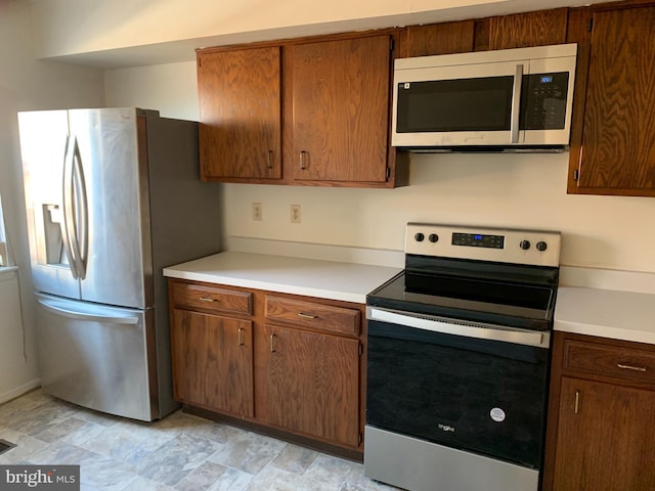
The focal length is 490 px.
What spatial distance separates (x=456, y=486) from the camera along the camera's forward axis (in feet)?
6.56

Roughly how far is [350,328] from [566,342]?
0.85m

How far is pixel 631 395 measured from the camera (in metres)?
1.71

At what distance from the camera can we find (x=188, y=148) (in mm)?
2670

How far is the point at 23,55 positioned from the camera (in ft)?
9.39

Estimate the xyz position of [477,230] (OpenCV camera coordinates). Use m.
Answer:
(0.71, -0.07, 2.33)

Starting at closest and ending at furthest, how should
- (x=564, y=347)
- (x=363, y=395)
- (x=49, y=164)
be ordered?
1. (x=564, y=347)
2. (x=363, y=395)
3. (x=49, y=164)

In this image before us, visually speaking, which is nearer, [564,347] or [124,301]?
[564,347]

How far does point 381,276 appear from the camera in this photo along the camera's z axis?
241 cm

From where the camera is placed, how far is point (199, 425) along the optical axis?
2660 mm

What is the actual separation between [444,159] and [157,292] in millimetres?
1616

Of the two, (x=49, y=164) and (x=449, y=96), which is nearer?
(x=449, y=96)

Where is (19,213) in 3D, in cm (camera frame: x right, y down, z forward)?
(-183, -19, 293)

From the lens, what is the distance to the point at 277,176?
2539mm

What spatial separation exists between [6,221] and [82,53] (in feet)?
3.50

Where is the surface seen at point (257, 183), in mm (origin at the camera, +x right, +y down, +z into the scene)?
(-372, -328, 2604)

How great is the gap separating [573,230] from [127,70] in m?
2.84

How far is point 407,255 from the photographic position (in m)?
2.49

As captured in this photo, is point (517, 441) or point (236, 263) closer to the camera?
point (517, 441)

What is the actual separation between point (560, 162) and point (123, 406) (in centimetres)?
251

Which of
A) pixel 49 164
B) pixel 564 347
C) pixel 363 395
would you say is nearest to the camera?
pixel 564 347

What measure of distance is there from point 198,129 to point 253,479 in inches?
71.4

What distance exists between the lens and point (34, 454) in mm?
2391
